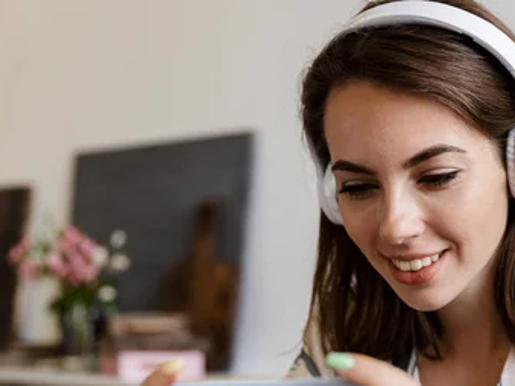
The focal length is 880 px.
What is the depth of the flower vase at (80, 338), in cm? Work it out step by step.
Edge pixels: (77, 304), (80, 371)
Real size ≈ 19.8 cm
Apparent size = √((80 - 77)² + (371 - 304)²) = 67 px
Distance = focal length · real size / apparent size = 880 · 19.8 / 67 = 260.1 cm
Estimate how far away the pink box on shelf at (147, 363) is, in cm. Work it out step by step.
Edge pixels: (99, 366), (205, 365)
Real size ≈ 27.5 cm
Apparent size = √((205 - 99)² + (366 - 365)²) = 106 px
Distance = focal length · real size / apparent size = 880 · 27.5 / 106 = 228.3 cm
